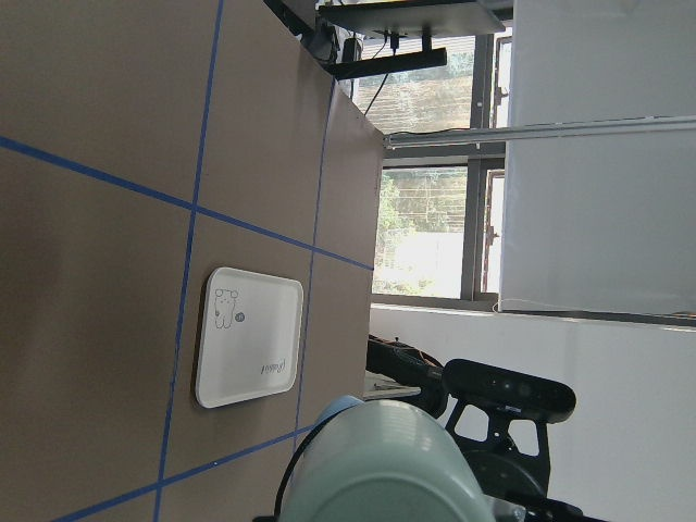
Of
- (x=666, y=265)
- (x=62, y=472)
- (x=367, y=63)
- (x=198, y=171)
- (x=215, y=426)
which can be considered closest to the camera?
(x=62, y=472)

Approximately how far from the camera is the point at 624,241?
2.28 metres

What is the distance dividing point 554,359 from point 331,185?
153.1 centimetres

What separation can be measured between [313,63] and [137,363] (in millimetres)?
719

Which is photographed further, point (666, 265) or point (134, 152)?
point (666, 265)

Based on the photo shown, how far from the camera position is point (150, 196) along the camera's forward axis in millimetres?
672

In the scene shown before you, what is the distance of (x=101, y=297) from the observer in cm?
60.8

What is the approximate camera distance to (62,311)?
0.56 meters

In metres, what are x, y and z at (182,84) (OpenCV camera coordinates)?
(-0.235, -0.254, 0.715)

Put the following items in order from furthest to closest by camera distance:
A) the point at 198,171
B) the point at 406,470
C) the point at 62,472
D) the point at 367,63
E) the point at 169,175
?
the point at 367,63, the point at 198,171, the point at 169,175, the point at 62,472, the point at 406,470

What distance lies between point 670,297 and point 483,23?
1.67m

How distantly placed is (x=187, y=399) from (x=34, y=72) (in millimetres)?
476

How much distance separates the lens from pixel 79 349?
583 mm

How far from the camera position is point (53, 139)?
0.54m

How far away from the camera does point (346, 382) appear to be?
1.32 m

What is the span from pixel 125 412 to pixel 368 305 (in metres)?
0.87

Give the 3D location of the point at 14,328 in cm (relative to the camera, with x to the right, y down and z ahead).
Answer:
(-33.9, 6.7, 51.2)

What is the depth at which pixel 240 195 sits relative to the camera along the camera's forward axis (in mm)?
859

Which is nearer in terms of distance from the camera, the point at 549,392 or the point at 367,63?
the point at 549,392

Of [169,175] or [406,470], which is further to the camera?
[169,175]

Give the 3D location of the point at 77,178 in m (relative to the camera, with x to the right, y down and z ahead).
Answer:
(-0.305, -0.095, 0.570)

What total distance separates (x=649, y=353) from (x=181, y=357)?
200.4cm

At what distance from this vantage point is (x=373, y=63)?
1253 mm
